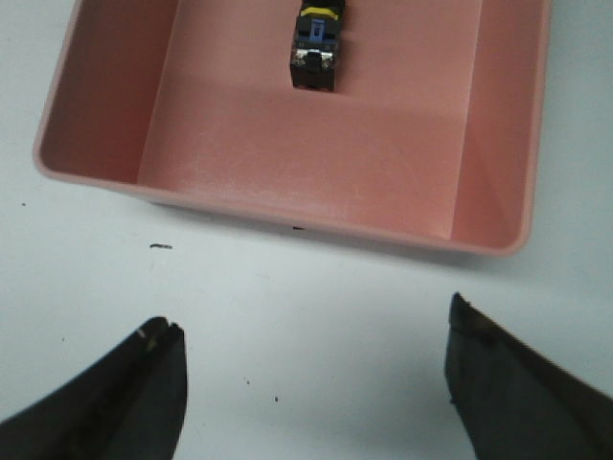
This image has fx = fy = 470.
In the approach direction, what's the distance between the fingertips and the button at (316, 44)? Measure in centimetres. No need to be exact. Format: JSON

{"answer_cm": 23}

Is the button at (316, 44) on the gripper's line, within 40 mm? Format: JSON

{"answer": false}

